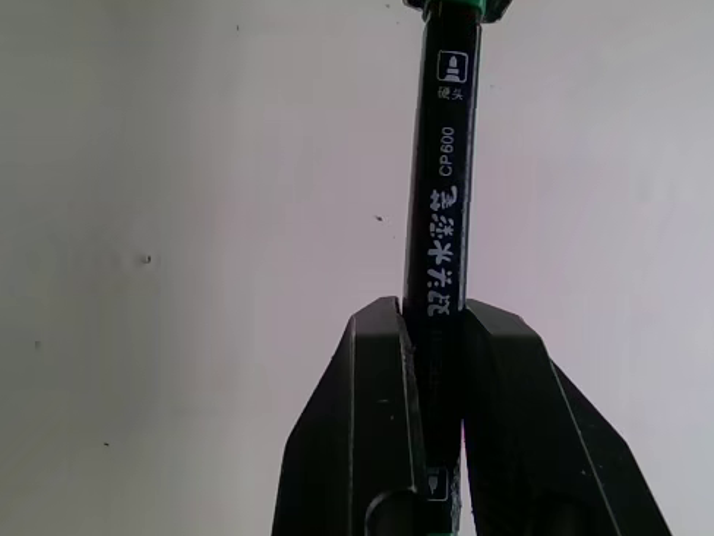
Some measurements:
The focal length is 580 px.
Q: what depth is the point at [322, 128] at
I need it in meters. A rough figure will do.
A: It's roughly 0.14 meters from the lens.
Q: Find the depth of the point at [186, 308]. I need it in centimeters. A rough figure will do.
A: I'd say 13 centimeters.
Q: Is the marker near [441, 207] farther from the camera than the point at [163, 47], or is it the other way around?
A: Farther: the point at [163, 47]
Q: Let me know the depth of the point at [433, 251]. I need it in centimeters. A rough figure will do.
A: I'd say 9 centimeters.
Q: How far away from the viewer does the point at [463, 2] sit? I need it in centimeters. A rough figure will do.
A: Close to 9 centimeters.
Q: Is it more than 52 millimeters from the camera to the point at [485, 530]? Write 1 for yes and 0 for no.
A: 1
